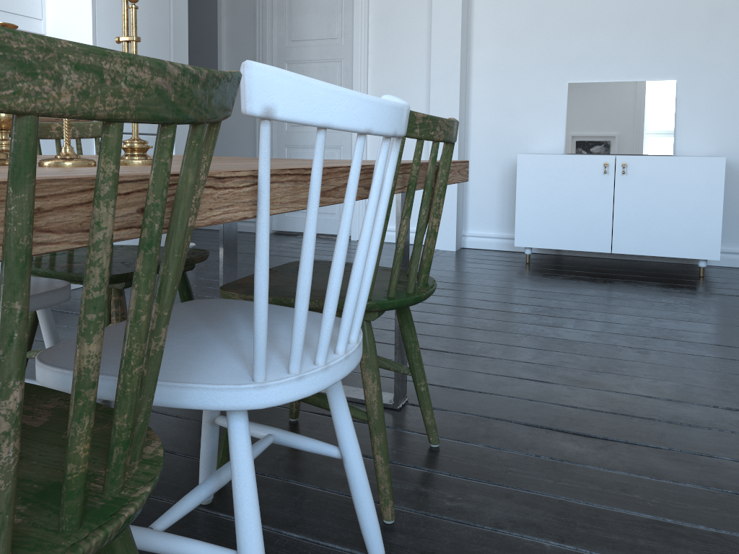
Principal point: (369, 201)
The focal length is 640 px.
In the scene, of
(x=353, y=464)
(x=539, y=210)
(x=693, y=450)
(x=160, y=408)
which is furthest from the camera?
(x=539, y=210)

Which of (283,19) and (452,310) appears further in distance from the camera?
(283,19)

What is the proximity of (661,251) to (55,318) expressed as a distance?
334 cm

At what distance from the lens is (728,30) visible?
4.14 metres

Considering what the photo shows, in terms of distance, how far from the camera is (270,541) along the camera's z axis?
1.21 metres

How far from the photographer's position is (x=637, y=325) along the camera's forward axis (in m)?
2.76

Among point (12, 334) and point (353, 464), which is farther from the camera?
point (353, 464)

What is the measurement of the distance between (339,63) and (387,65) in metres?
0.45

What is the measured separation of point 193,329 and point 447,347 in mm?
1518

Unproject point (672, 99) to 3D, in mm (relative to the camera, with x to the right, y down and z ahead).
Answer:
(2041, -682, 4274)

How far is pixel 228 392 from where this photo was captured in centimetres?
81

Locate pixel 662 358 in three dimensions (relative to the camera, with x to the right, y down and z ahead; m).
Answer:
(1.07, 0.57, 2.32)

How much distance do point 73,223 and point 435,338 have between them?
6.95 feet

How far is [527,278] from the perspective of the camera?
3748mm

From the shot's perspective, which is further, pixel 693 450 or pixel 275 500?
pixel 693 450

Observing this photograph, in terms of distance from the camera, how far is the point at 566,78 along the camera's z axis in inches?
179

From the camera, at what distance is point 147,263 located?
0.53 meters

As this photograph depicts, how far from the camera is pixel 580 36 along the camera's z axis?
14.7ft

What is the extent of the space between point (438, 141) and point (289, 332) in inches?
19.6

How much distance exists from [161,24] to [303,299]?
3302mm

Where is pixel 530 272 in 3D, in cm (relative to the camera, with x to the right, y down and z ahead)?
(100, 44, 395)

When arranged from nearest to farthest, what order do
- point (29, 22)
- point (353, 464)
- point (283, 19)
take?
point (353, 464), point (29, 22), point (283, 19)

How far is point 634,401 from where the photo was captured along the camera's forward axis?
1909mm
